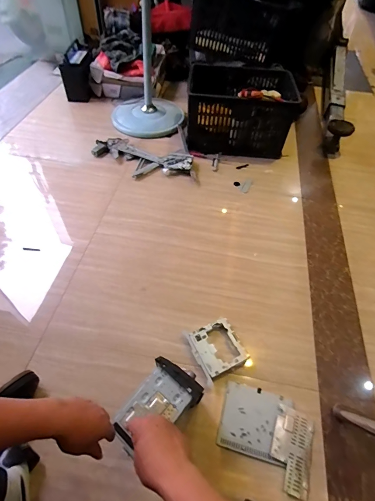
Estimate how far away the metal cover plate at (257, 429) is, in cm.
76.3
